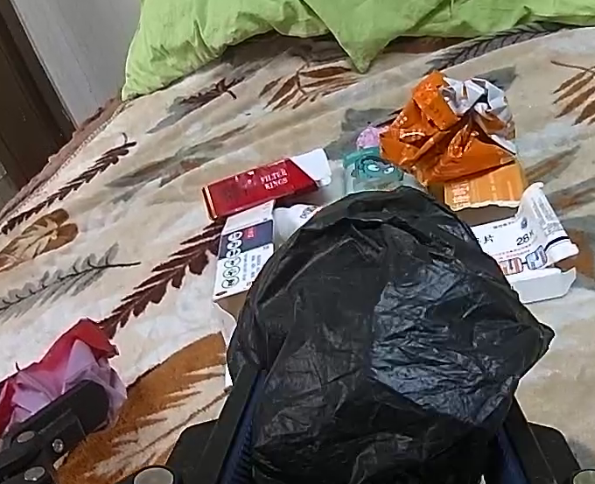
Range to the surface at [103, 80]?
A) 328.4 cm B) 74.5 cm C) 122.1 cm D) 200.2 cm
C)
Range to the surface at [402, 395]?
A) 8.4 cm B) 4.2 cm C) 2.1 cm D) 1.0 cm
A)
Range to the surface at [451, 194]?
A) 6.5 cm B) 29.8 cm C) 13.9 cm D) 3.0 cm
B)
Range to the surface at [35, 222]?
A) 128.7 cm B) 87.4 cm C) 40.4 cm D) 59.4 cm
D)
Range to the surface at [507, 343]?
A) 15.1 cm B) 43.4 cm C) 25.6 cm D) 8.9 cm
D)
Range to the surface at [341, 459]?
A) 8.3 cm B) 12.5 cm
A)
